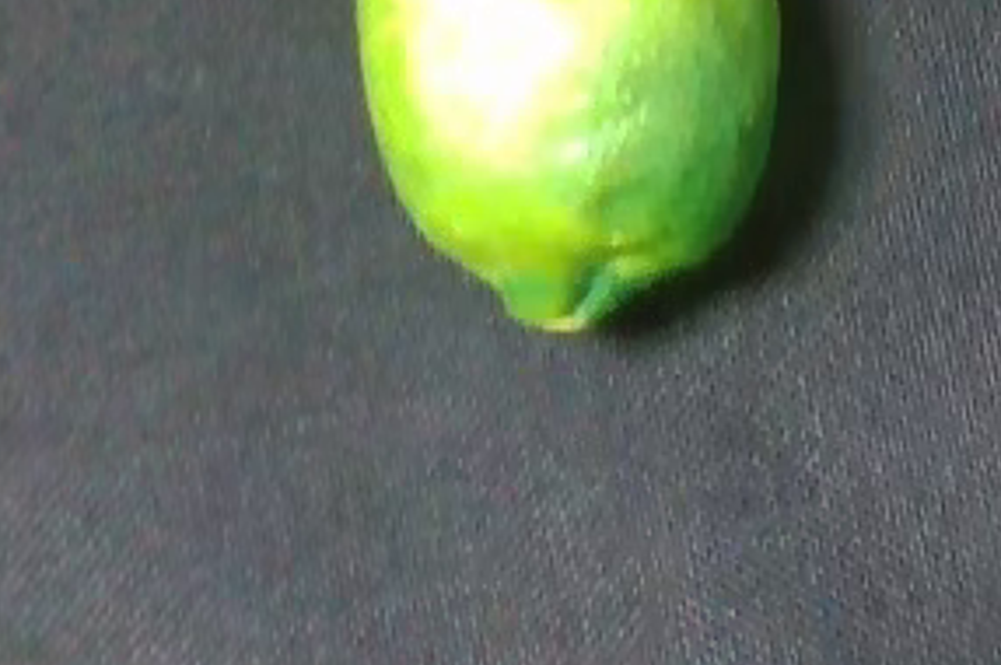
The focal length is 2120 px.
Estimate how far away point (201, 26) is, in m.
0.357
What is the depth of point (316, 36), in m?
0.356
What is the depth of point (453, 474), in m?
0.348
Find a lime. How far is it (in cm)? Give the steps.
Location: (568, 36)
Edge pixels: (358, 33), (778, 33)
Size in pixels = 778 − 358 = 420 px
Real size ≈ 6.1 cm
Distance = focal length × real size / size in pixels = 2120 × 6.1 / 420 = 30.8 cm
